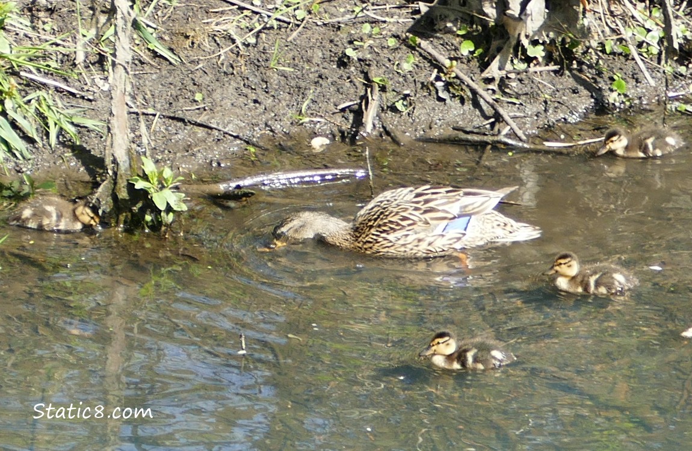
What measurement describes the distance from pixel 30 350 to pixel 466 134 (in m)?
6.96

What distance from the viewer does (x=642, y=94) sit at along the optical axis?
17094 mm

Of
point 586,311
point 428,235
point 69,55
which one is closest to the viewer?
point 586,311

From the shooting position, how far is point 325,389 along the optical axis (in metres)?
8.74

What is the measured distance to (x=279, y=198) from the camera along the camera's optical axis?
13680mm

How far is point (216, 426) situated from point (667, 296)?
3.43 meters

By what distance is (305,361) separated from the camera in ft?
30.3

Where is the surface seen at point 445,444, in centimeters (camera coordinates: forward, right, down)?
(796, 43, 94)

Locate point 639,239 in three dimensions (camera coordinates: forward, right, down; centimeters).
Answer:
(1209, 191, 9)

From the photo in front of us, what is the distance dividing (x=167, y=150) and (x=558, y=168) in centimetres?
307

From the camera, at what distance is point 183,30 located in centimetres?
1591

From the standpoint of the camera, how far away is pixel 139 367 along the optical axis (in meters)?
9.04

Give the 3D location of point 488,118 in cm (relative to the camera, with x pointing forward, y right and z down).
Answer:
(1599, 123, -92)

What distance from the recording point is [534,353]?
9.40m

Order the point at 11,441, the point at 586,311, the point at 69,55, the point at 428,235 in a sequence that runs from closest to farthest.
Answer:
the point at 11,441, the point at 586,311, the point at 428,235, the point at 69,55

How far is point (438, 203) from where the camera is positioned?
12.7 meters

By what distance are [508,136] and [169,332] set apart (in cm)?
637

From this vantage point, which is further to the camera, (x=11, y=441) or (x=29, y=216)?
(x=29, y=216)

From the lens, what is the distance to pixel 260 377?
888cm

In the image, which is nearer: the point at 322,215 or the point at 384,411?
the point at 384,411

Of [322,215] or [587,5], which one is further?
[587,5]

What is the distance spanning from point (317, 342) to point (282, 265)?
7.04 ft

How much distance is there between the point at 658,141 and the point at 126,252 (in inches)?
195
